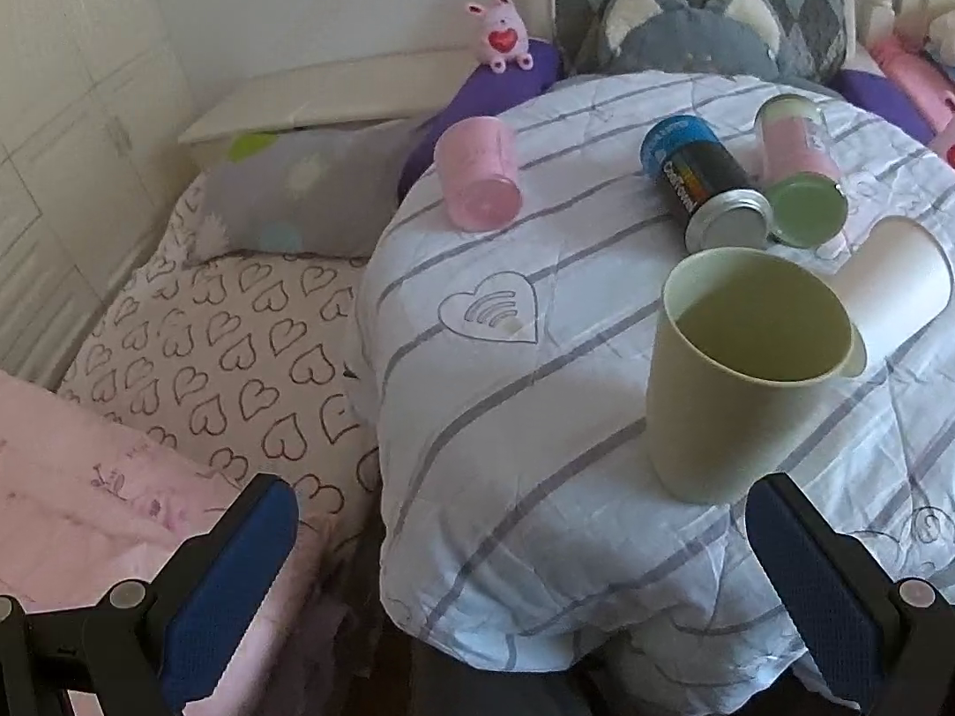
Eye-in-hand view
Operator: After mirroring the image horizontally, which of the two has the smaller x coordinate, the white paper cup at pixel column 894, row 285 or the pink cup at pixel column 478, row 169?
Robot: the white paper cup
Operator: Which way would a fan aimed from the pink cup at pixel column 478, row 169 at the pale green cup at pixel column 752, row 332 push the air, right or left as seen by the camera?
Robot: right
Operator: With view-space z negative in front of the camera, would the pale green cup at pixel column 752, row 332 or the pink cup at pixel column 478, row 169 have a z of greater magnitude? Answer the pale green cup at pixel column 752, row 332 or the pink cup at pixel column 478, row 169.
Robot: the pink cup
